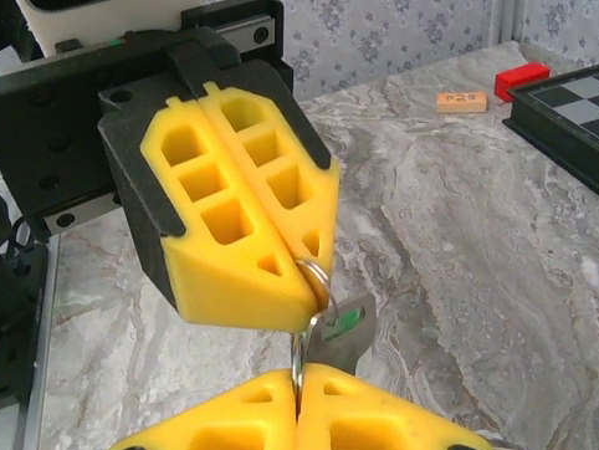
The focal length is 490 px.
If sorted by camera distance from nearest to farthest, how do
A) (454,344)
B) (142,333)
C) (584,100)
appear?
(454,344)
(142,333)
(584,100)

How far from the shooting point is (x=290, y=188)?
0.423ft

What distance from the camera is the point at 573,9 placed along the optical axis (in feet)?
2.23

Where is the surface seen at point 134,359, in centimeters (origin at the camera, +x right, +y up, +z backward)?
(-13.6, -11.1, -40.1)

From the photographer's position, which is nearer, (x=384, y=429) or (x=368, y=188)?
(x=384, y=429)

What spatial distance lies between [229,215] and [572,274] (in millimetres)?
371

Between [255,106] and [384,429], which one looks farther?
[255,106]

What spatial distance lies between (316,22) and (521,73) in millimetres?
294

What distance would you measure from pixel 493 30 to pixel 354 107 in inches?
12.88

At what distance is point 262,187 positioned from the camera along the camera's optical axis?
0.12 meters

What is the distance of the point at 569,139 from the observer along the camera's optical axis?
1.595 feet

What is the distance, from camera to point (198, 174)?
0.393 ft

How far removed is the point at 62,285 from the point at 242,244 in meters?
0.44

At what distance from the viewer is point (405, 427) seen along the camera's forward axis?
2.77 inches

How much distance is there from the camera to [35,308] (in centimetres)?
45.3

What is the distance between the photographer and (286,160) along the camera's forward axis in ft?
0.41

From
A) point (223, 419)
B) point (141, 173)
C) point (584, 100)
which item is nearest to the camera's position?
point (223, 419)

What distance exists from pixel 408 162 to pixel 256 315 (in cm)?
46.2

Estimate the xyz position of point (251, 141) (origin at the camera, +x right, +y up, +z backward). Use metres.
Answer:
(-0.013, 0.022, -0.126)

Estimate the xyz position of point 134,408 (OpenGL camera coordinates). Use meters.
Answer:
(-0.124, -0.138, -0.366)

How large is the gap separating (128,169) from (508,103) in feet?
1.99

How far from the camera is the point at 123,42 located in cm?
13.6

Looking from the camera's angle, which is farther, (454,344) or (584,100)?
(584,100)
